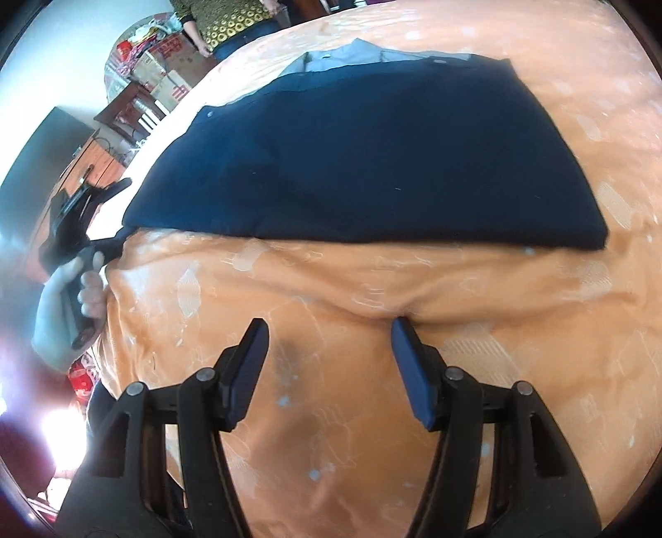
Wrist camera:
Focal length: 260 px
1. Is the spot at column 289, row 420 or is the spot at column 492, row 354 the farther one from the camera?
spot at column 289, row 420
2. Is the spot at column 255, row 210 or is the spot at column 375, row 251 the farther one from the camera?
spot at column 255, row 210
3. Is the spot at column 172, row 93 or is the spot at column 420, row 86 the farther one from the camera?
spot at column 172, row 93
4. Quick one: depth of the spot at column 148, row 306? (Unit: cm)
20.7
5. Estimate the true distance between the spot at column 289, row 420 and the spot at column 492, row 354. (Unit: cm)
10.4
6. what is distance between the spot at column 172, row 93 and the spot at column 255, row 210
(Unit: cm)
188.7
